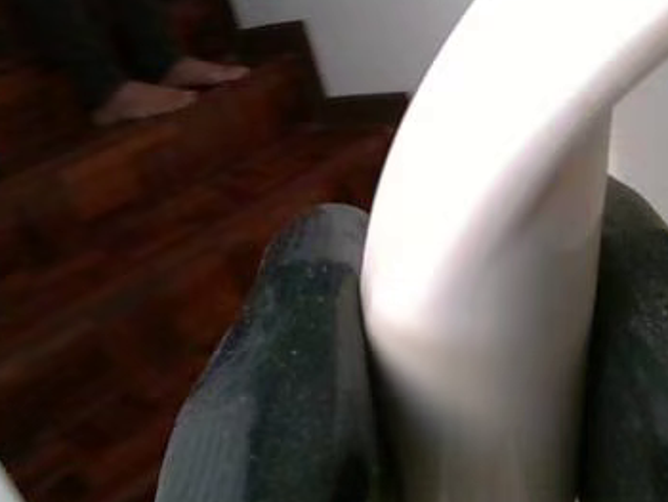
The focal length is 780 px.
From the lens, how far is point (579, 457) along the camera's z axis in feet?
0.23

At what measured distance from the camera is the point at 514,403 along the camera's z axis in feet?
0.21

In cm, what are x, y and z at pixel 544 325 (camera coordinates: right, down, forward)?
(1.7, 0.6, 6.1)

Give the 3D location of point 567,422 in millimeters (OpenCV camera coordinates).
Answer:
(21, 16, 69)

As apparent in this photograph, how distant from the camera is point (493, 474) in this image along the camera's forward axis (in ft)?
0.23

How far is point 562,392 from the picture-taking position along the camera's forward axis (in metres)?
0.07

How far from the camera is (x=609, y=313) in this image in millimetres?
66

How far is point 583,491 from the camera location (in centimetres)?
7.2

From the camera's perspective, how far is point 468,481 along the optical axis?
71mm

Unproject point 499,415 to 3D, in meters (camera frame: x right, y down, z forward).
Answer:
(0.014, 0.014, 0.065)

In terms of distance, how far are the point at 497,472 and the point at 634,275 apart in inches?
0.86

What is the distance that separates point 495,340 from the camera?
61 mm

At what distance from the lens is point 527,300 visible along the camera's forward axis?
0.06 metres
